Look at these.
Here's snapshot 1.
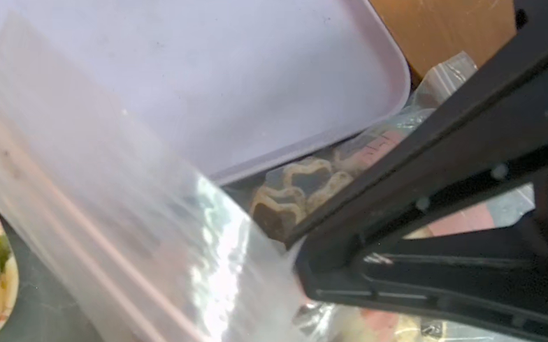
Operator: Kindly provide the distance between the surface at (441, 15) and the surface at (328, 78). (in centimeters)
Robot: 10.0 cm
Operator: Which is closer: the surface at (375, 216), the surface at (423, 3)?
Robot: The surface at (375, 216)
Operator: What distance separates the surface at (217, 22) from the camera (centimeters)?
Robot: 25.7 cm
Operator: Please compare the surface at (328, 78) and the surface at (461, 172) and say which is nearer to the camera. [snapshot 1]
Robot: The surface at (461, 172)
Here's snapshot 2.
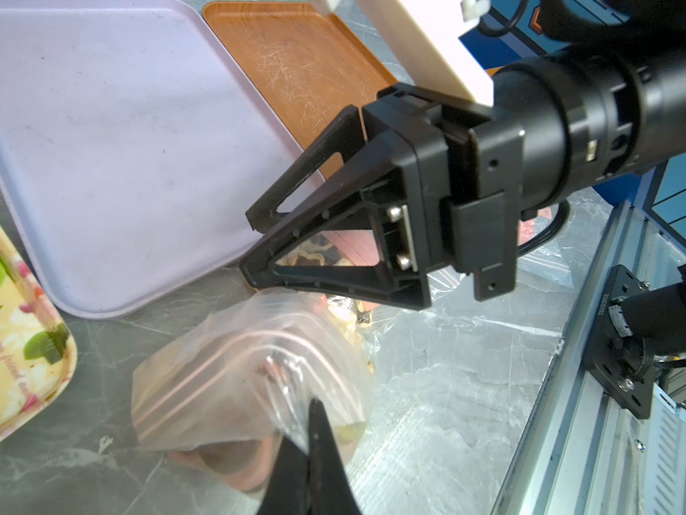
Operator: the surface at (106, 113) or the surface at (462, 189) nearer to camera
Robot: The surface at (462, 189)
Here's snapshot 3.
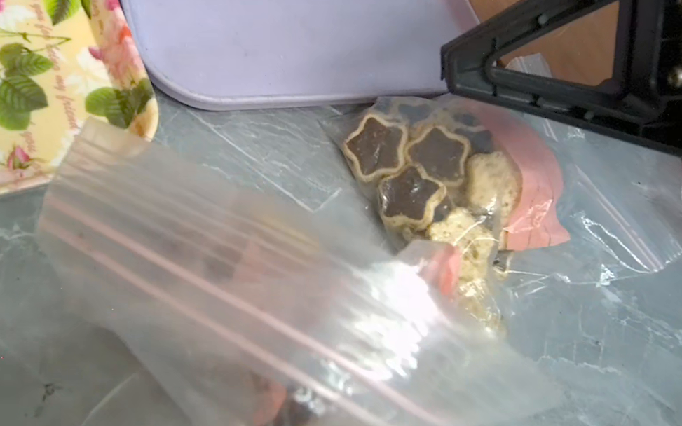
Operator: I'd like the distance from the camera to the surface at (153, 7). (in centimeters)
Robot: 20.8 cm
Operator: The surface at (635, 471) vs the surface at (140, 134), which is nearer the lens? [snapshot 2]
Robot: The surface at (140, 134)
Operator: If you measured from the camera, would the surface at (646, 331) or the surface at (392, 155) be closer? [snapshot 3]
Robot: The surface at (392, 155)
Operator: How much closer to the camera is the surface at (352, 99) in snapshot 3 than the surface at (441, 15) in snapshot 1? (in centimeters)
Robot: 7.1 cm
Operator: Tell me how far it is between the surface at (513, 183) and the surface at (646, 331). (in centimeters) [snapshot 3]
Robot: 12.8 cm
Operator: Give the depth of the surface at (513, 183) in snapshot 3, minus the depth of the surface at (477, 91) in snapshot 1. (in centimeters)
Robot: 11.9 cm
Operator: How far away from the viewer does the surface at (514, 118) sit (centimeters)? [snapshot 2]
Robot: 10.1 cm
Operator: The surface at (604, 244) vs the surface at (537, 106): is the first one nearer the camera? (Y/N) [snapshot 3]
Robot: N
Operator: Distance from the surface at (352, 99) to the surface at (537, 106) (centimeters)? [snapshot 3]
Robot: 9.3 cm
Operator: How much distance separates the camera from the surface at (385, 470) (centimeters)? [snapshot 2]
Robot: 19.8 cm
